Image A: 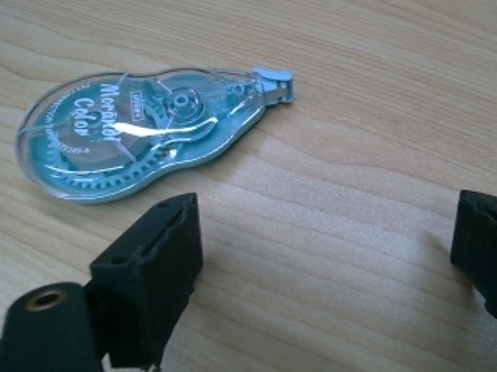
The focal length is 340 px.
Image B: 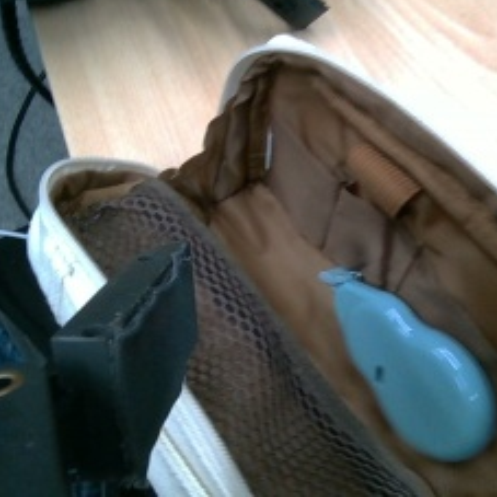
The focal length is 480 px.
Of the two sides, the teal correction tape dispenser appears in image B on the right.
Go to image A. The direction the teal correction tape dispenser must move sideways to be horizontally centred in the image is right.
